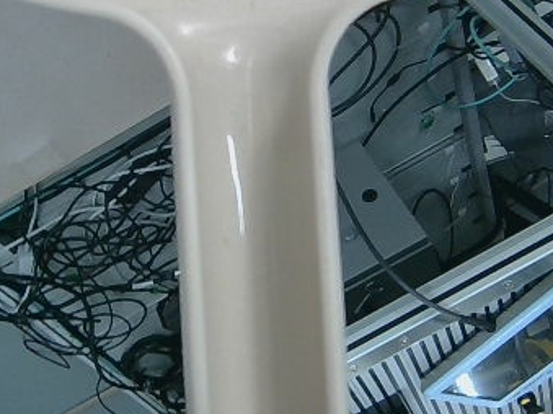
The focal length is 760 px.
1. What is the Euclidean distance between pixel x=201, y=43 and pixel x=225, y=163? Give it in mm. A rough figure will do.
Around 24mm.
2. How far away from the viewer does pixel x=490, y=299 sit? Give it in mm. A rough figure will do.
Around 905mm.
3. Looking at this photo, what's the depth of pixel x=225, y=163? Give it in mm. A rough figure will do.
Around 147mm.
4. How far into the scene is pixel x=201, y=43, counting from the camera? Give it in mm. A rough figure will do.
Around 148mm.
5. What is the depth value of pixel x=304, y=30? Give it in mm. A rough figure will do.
Around 149mm.
